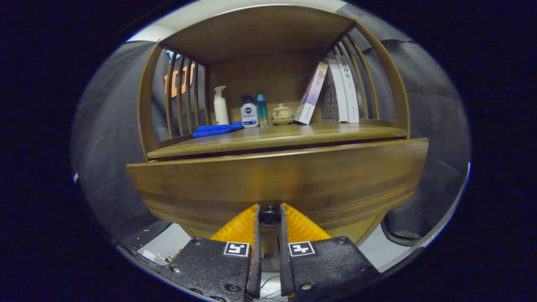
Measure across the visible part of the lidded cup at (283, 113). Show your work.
Physical span ≈ 7.4 cm
Edges: (270, 115), (292, 113)
Span in pixels = √((292 - 270)² + (115 - 113)²) = 22 px
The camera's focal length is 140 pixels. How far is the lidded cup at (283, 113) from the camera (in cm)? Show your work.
Depth = focal length · physical span / span in pixels = 140 · 7.4 / 22 = 47.1 cm
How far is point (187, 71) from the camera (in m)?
0.316
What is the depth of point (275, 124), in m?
0.460
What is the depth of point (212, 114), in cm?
50.7
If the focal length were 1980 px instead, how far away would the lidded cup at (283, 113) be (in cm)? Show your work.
Depth = focal length · physical span / span in pixels = 1980 · 7.4 / 22 = 666.0 cm
